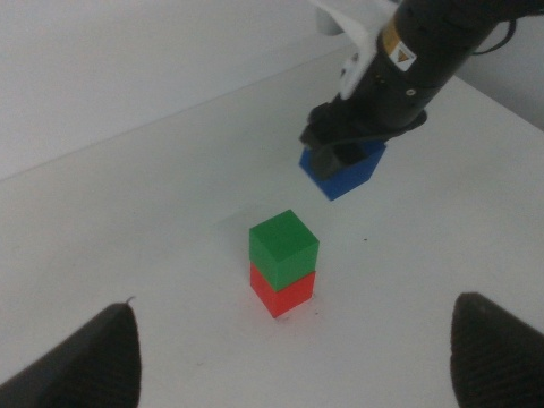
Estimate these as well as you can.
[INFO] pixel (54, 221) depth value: 0.638 m
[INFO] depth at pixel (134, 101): 0.725 m
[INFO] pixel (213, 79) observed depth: 0.783 m
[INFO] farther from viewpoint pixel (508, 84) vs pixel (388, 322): Pixel (508, 84)
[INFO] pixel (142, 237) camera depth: 0.620 m
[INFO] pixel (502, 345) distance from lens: 0.093 m
